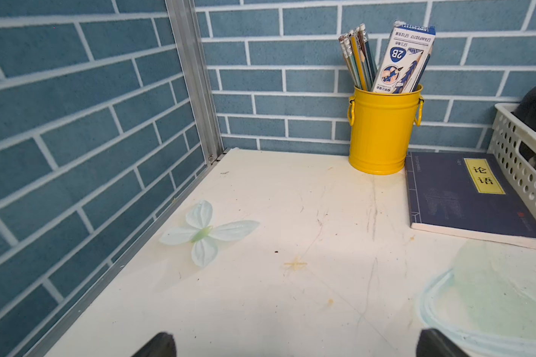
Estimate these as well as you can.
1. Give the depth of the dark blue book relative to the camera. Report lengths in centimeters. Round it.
33
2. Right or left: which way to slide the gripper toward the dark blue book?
right
